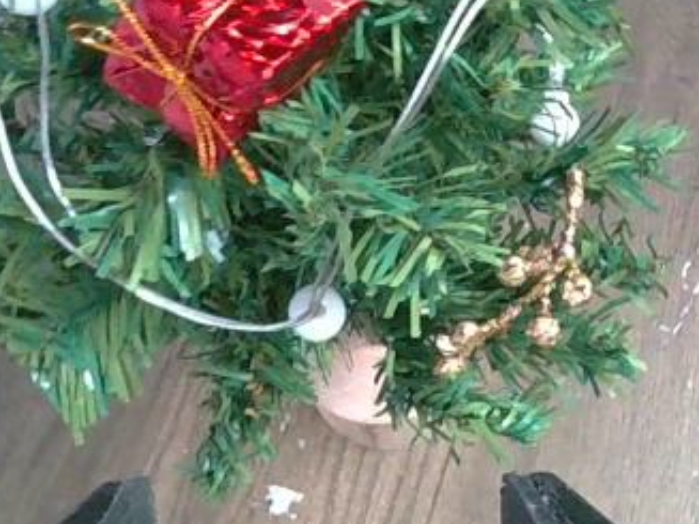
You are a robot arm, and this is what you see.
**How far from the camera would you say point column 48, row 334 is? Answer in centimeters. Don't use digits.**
twenty-two centimetres

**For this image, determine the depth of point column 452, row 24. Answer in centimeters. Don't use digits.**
eighteen centimetres

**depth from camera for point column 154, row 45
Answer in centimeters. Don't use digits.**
sixteen centimetres

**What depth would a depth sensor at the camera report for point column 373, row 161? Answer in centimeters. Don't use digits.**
eighteen centimetres

